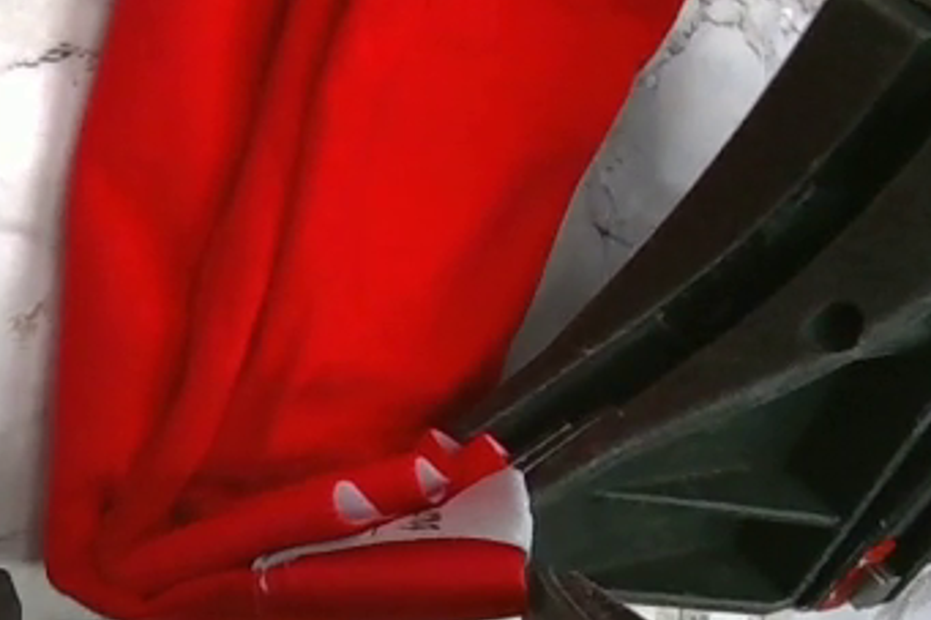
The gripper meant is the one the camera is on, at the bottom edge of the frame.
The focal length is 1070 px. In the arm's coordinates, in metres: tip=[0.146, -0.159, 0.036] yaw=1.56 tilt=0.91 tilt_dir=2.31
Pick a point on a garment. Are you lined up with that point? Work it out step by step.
Garment: pixel (394, 9)
Spot straight below the gripper: (252, 590)
Error right in the image ≈ 0.037 m
Error up in the image ≈ 0.078 m
Image right, in the arm's axes = (cos(yaw), sin(yaw)) = (cos(1.56), sin(1.56)) = (0.011, 1.000)
Image up, in the arm's axes = (-sin(yaw), cos(yaw)) = (-1.000, 0.011)
Move = error right * image right + error up * image up = 0.037 * (0.011, 1.000) + 0.078 * (-1.000, 0.011) = (-0.078, 0.038) m
New position = tip + move = (0.146, -0.159) + (-0.078, 0.038) = (0.068, -0.121) m
Length of the move = sqrt((-0.078)^2 + 0.038^2) = 0.087 m
Lined up (within 0.02 m)? 0.087 >= 0.02, so no
